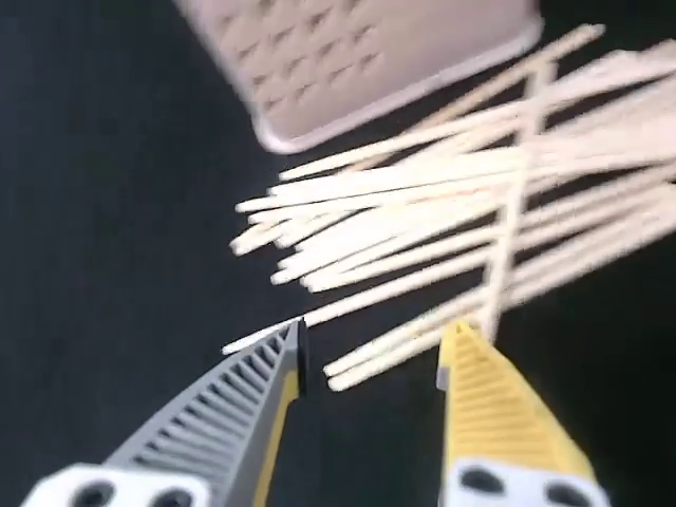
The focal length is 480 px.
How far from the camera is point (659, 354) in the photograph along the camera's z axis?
17.1cm

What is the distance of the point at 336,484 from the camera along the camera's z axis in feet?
0.610

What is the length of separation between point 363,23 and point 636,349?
164 millimetres

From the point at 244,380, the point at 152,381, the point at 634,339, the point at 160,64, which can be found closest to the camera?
the point at 244,380

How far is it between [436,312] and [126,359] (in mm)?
143

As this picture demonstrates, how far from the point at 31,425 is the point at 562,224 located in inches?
9.96

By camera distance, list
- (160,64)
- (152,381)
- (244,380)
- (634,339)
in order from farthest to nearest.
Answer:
(160,64), (152,381), (634,339), (244,380)

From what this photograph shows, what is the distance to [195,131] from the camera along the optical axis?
24.9 centimetres

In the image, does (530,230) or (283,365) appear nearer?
(283,365)

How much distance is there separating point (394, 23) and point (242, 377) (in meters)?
0.168

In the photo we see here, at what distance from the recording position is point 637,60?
0.200m

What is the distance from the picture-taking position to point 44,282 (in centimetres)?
24.7

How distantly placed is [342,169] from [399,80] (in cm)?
5.2

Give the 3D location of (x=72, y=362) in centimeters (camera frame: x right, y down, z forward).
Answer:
(-12.1, 5.5, 23.0)

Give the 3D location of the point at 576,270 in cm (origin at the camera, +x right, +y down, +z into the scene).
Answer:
(9.6, 0.9, 18.5)

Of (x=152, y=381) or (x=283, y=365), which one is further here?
(x=152, y=381)

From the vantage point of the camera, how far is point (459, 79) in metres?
0.219

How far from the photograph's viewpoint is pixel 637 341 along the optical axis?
0.173 meters

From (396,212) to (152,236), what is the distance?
0.395 ft

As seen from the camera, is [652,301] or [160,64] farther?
[160,64]

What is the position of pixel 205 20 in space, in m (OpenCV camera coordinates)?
(-0.044, -0.082, 0.174)

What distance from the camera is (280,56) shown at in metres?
0.201

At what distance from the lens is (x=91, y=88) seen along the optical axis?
0.278 meters
